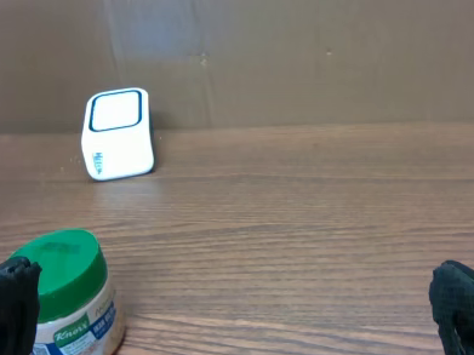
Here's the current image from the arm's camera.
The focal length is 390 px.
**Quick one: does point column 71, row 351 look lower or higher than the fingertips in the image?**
Lower.

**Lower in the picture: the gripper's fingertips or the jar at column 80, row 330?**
The jar at column 80, row 330.

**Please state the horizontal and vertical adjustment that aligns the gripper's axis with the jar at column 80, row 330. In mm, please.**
Left by 110 mm, down by 153 mm.

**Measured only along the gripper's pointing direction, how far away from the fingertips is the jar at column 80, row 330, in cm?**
11.0 cm.

